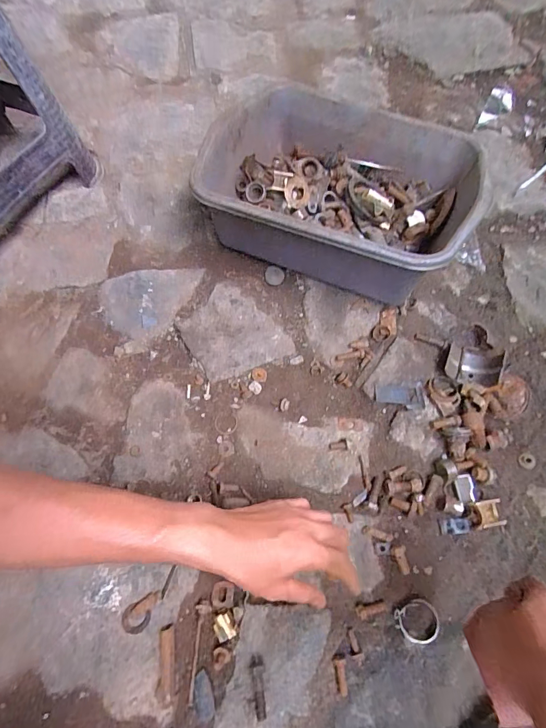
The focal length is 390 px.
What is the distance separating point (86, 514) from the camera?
0.280m

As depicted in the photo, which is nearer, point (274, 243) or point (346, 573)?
point (346, 573)

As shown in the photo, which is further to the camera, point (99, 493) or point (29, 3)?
point (29, 3)

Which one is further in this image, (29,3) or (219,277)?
(29,3)

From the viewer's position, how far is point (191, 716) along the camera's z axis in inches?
14.58

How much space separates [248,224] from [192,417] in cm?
28.6

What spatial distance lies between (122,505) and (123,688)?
0.735 ft

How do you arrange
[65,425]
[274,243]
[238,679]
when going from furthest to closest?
[274,243] → [65,425] → [238,679]

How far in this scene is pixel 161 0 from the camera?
0.762 m

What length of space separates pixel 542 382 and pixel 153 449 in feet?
1.625

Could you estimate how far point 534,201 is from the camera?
606 millimetres

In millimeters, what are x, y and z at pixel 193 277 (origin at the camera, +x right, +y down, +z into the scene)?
(-113, -124, 551)

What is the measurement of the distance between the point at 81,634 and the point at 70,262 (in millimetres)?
466

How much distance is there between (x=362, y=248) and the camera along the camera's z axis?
41.2 cm

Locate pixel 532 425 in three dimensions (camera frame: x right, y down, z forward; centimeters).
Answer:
(31.9, 7.5, 47.5)

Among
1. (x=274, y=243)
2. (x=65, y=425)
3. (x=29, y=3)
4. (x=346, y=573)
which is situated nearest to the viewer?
(x=346, y=573)

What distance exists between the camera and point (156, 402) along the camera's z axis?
48.3 centimetres

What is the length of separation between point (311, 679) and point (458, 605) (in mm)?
166

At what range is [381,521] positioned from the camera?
43.0 centimetres

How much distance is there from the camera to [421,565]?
41.4 cm

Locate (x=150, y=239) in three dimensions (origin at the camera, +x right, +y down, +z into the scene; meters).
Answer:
(-0.184, -0.187, 0.580)

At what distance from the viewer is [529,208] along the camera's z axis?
1.985 feet

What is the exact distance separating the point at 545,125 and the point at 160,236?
0.683m
